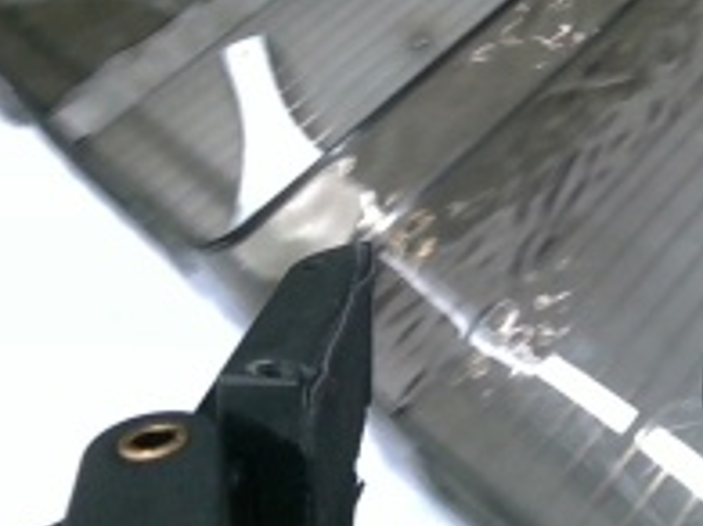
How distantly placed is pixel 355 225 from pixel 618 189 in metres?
0.103

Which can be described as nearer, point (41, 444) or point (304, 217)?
point (304, 217)

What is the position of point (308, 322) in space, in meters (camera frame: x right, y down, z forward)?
(-0.004, 0.006, 0.081)

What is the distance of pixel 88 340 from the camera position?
272mm

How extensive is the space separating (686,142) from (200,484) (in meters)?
0.237

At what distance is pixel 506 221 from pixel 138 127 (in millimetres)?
169

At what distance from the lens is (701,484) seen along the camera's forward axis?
0.650ft

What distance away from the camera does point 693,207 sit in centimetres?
24.1

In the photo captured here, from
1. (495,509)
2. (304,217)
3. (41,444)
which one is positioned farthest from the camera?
(41,444)

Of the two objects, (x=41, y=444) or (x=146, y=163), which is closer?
(x=41, y=444)

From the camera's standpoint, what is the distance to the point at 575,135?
0.708ft

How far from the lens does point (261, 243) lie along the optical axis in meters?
0.183

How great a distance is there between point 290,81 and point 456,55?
127 millimetres

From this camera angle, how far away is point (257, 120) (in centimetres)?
30.3

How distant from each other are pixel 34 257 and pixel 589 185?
0.197 metres

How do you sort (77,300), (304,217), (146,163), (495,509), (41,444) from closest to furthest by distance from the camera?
(304,217) < (495,509) < (41,444) < (77,300) < (146,163)

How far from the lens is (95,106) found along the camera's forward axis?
330 millimetres

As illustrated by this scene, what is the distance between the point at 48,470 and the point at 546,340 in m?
0.155

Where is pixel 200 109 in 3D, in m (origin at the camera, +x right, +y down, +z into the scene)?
(-0.058, -0.061, 0.318)

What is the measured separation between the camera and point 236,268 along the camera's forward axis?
186 mm

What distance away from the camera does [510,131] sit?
0.191 metres

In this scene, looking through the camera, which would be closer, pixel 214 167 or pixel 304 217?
pixel 304 217

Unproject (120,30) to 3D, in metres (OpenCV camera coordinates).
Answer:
(-0.093, -0.096, 0.337)
